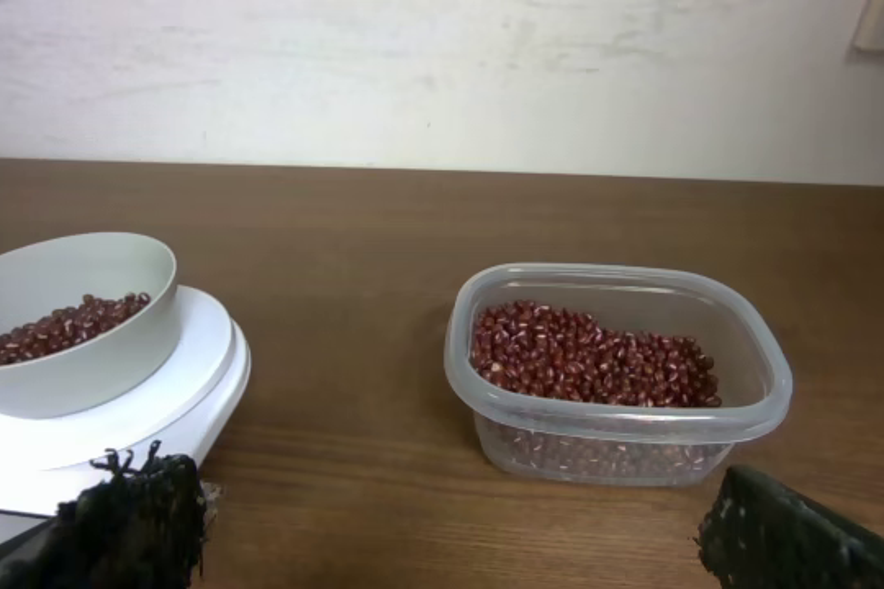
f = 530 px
Prompt: how much distance between gripper fingers and the bowl at (x=33, y=280)
I need it in mm.
Response: ~334 mm

Prompt: Depth to the scale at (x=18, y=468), please. I need it in mm.
Response: ~254 mm

Prompt: Does reaching the scale mean moving the hand left or right?
Response: left

